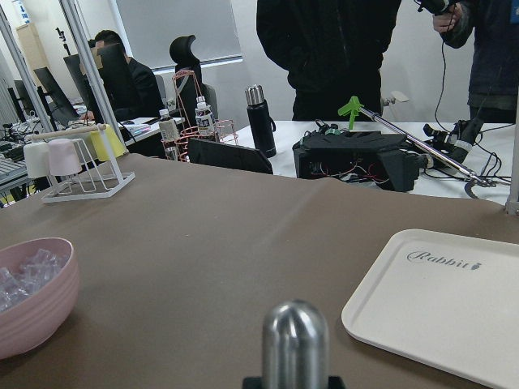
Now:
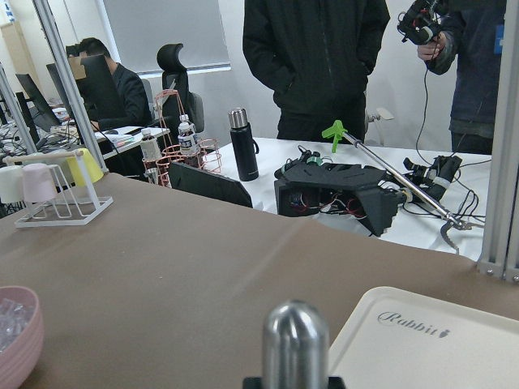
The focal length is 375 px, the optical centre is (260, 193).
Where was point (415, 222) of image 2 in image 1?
[437, 185]
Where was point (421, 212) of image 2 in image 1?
[443, 176]
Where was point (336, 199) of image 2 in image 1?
[356, 166]
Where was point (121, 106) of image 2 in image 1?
[137, 96]
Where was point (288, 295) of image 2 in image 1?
[314, 244]
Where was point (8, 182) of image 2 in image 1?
[34, 157]
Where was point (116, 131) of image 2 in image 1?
[132, 122]
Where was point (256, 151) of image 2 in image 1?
[273, 130]
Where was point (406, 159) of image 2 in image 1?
[426, 125]
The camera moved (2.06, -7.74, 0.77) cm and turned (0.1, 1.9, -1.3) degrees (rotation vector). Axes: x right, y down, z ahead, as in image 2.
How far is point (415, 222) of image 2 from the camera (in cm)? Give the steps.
In image 1: (437, 185)
Lens distortion: small
Corrected for the turn = (437, 185) rotated by (-0.1, -1.9, 1.3) degrees = (422, 190)
Disparity in y = 190 − 222 = -32 px
Pixels from centre = 190 − 193 = -3 px
Depth = (focal length × move down − pixels from centre × move ahead) / disparity = (375 × (-7.74) − (-3) × 0.77) / (-32) = (-2902.5 − (-2.31)) / (-32) = -2900.19 / (-32) = 90.6 cm
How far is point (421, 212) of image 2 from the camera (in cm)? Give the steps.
In image 1: (443, 176)
Lens distortion: small
Corrected for the turn = (443, 176) rotated by (-0.1, -1.9, 1.3) degrees = (428, 181)
Disparity in y = 181 − 212 = -31 px
Pixels from centre = 181 − 193 = -12 px
Depth = (focal length × move down − pixels from centre × move ahead) / disparity = (375 × (-7.74) − (-12) × 0.77) / (-31) = (-2902.5 − (-9.24)) / (-31) = -2893.26 / (-31) = 93.3 cm
